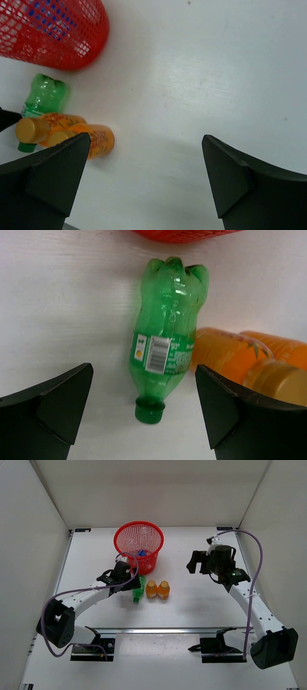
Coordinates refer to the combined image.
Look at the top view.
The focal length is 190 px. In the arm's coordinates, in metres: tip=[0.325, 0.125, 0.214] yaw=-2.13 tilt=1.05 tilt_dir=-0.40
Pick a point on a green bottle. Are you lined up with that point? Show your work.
Green bottle: at (44, 95)
Where the gripper would land if lowered straight down: (180, 141)
Error right in the image ≈ -0.259 m
Error up in the image ≈ 0.090 m
Image right, in the arm's axes = (cos(yaw), sin(yaw)) = (cos(-2.13), sin(-2.13)) = (-0.531, -0.848)
Image up, in the arm's axes = (-sin(yaw), cos(yaw)) = (0.848, -0.531)
Move = error right × image right + error up × image up = -0.259 × (-0.531, -0.848) + 0.090 × (0.848, -0.531) = (0.214, 0.172) m
New position = tip + move = (0.325, 0.125) + (0.214, 0.172) = (0.539, 0.297) m
Length of the move = √(0.214² + 0.172²) = 0.275 m
Lined up (within 0.02 m)? 0.275 ≥ 0.02, so no
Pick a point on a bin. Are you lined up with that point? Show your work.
Bin: at (52, 33)
Where the gripper would land if lowered straight down: (180, 141)
Error right in the image ≈ -0.164 m
Error up in the image ≈ 0.155 m
Image right, in the arm's axes = (cos(yaw), sin(yaw)) = (cos(-2.13), sin(-2.13)) = (-0.531, -0.848)
Image up, in the arm's axes = (-sin(yaw), cos(yaw)) = (0.848, -0.531)
Move = error right × image right + error up × image up = -0.164 × (-0.531, -0.848) + 0.155 × (0.848, -0.531) = (0.219, 0.057) m
New position = tip + move = (0.325, 0.125) + (0.219, 0.057) = (0.544, 0.182) m
Length of the move = √(0.219² + 0.057²) = 0.226 m
Lined up (within 0.02 m)? 0.226 ≥ 0.02, so no
